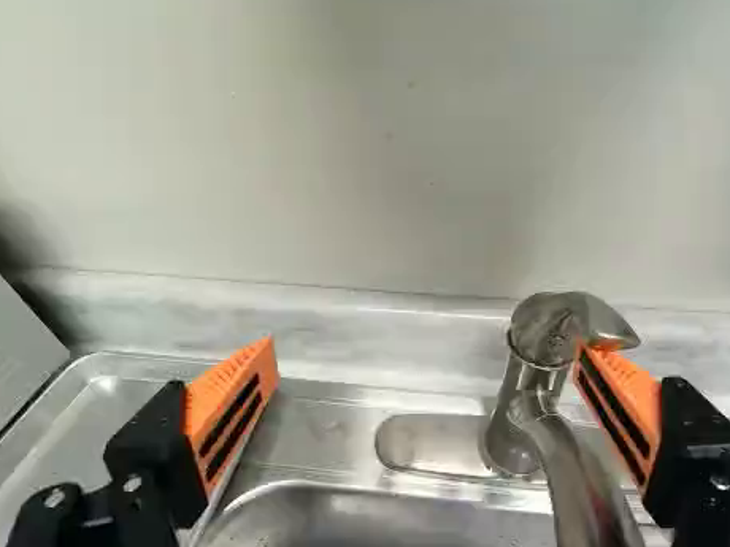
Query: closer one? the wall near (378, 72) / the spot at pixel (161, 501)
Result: The spot at pixel (161, 501).
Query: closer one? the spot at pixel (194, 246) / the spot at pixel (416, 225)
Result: The spot at pixel (416, 225).
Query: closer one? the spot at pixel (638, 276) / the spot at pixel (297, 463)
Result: The spot at pixel (638, 276).
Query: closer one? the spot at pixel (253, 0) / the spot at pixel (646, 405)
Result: The spot at pixel (646, 405).
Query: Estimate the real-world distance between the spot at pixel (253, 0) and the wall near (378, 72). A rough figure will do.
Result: About 8 cm.
